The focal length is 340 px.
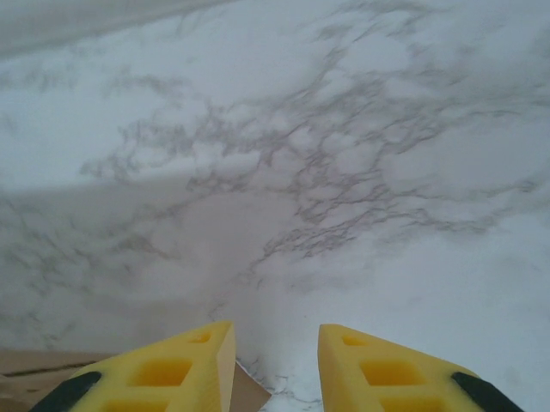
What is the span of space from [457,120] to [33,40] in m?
0.47

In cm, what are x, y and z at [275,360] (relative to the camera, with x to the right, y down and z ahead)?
(0.0, 10.3, 22.7)

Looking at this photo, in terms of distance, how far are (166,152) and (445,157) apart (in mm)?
229

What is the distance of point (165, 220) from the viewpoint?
0.919ft

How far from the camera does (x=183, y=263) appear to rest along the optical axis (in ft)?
0.87

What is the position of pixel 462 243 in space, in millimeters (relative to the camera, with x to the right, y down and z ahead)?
(125, 23, 224)

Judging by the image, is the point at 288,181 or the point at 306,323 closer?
the point at 306,323

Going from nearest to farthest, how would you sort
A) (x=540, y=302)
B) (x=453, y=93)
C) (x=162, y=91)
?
(x=540, y=302), (x=453, y=93), (x=162, y=91)

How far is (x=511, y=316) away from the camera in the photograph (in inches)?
8.07

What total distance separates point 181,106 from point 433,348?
28.1 centimetres

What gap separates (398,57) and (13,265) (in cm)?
38.1

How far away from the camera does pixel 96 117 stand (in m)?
0.33

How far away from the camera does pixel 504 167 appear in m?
0.23

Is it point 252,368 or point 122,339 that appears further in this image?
point 122,339

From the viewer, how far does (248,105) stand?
11.71 inches

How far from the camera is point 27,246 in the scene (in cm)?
30.3

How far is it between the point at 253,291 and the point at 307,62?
202 millimetres

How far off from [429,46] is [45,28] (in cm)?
41.9

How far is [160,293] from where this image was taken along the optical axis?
26.1 centimetres

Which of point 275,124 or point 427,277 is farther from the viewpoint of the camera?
point 275,124

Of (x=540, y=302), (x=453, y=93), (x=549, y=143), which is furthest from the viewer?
(x=453, y=93)

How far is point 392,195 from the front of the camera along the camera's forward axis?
9.63 inches

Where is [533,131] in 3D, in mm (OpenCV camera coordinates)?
(182, -55, 236)
